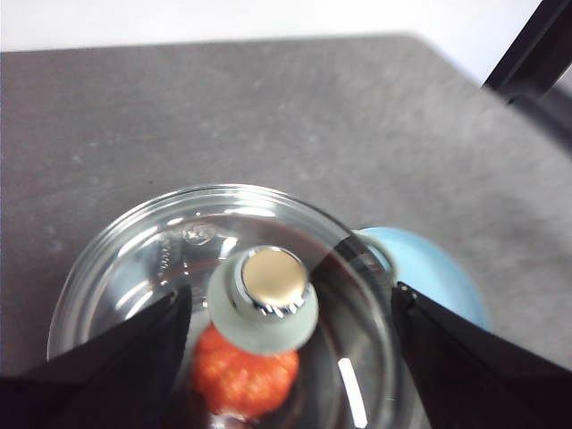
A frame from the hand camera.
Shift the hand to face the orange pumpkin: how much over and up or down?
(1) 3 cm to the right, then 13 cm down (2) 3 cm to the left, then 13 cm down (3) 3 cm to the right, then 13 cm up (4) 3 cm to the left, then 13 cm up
(2) 3 cm to the left, then 13 cm down
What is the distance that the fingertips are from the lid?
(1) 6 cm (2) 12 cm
(2) 12 cm
